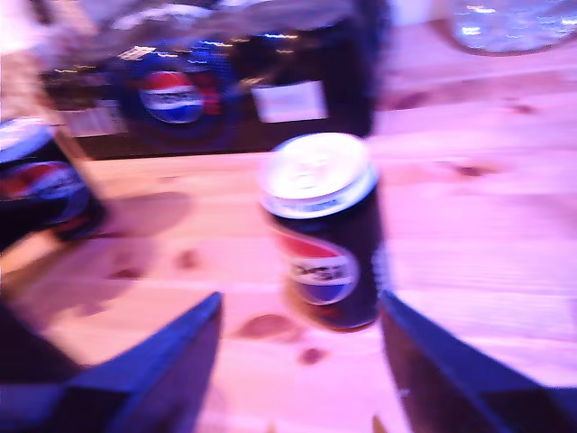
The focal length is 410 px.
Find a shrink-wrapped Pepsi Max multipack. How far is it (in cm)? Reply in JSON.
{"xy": [229, 76], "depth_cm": 39.5}
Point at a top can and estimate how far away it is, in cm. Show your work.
Position in the image: (317, 175)
Opposite edges: (260, 184), (372, 166)
Apparent span = √((372 - 260)² + (184 - 166)²) = 113 px
Real span ≈ 5.8 cm
Distance from the camera = focal length × real span / apparent span = 410 × 5.8 / 113 = 21.0 cm
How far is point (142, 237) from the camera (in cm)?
39.0
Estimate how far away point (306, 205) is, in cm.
19.5
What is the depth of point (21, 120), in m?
0.376
